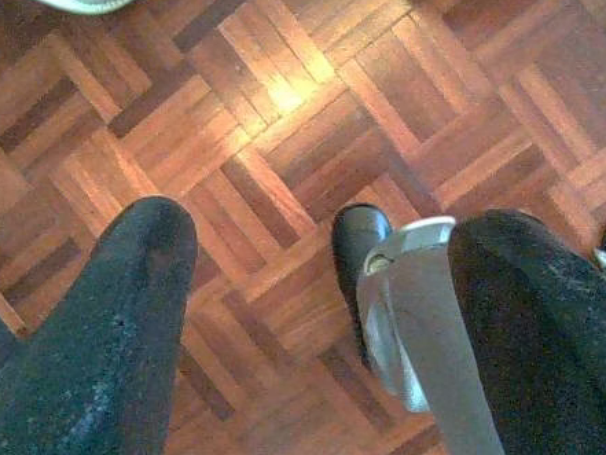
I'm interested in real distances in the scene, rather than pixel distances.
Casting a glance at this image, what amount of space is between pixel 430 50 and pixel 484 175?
158 millimetres

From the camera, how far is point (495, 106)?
637 millimetres

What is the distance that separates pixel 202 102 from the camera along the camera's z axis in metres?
0.649

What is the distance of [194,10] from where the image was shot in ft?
2.070

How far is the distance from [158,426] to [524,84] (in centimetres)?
64.6

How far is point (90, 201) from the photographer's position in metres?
0.678

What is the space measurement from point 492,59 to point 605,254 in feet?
0.860

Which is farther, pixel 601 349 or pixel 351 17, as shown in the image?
pixel 351 17

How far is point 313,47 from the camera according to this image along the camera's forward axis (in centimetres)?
63.4

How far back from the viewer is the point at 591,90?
0.630 meters

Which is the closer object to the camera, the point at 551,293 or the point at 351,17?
the point at 551,293

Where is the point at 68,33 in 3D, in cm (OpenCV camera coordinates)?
(-28.4, -23.3, 64.2)

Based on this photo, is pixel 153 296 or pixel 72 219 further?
pixel 72 219

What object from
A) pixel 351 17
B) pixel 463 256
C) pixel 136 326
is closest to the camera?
pixel 136 326

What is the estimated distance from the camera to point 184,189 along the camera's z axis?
0.668 metres

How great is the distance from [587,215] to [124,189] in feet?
1.818

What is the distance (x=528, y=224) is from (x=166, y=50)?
623mm

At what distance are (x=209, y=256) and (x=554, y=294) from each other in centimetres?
62.6

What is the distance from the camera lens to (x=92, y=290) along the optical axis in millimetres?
69

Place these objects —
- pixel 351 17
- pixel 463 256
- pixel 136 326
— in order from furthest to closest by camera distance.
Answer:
pixel 351 17, pixel 463 256, pixel 136 326

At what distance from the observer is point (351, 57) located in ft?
2.081

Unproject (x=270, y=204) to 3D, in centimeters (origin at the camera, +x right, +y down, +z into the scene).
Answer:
(-4.1, -2.8, 66.6)

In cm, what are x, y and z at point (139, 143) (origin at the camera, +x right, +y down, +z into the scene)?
(-20.0, -10.2, 66.1)
